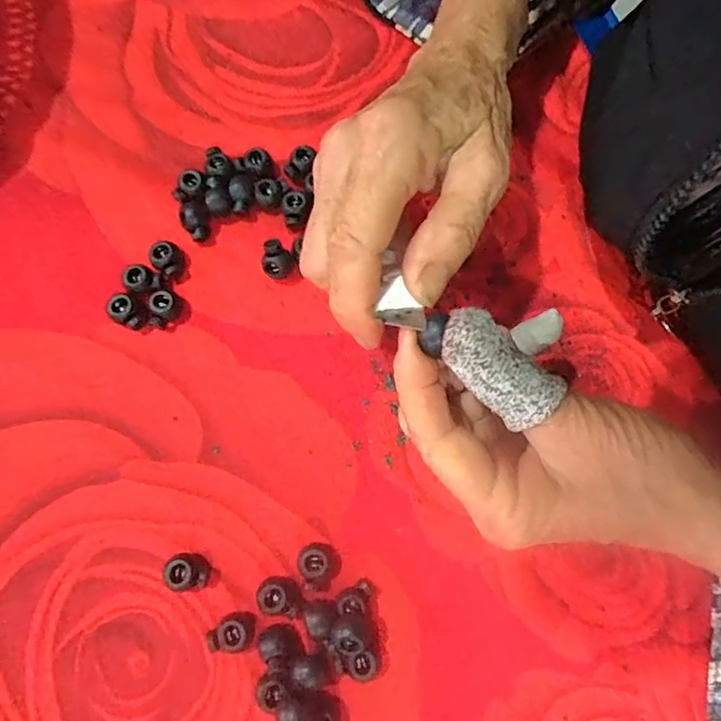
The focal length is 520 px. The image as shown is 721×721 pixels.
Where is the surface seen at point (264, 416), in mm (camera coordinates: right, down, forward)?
(-47, 27, 252)

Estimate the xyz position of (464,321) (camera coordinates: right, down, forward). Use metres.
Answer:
(0.035, -0.013, 0.173)

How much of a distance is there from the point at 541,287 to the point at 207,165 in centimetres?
18.3

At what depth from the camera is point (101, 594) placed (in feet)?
0.757

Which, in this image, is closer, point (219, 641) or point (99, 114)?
point (219, 641)

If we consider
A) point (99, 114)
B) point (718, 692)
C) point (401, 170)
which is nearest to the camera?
point (401, 170)

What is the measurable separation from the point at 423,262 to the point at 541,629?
0.170 m

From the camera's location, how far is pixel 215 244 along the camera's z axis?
0.270 meters

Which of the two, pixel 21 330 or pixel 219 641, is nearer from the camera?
pixel 219 641

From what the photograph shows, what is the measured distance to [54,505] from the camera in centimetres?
24.0

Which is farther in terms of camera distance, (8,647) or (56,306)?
(56,306)

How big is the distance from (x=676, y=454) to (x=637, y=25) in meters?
0.241

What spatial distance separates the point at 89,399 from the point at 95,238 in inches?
3.43

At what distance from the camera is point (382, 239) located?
176mm

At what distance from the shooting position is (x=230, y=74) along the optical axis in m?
0.293

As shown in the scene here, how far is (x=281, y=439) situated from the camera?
24.9cm

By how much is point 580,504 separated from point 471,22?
0.192 meters

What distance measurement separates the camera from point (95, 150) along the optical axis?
279mm

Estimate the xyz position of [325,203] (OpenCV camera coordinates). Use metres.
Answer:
(-0.013, -0.058, 0.190)

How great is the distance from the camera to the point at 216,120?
0.287 m

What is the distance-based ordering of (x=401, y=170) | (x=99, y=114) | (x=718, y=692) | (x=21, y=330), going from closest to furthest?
(x=401, y=170) < (x=718, y=692) < (x=21, y=330) < (x=99, y=114)

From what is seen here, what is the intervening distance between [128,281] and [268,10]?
182 millimetres

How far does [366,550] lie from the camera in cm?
23.5
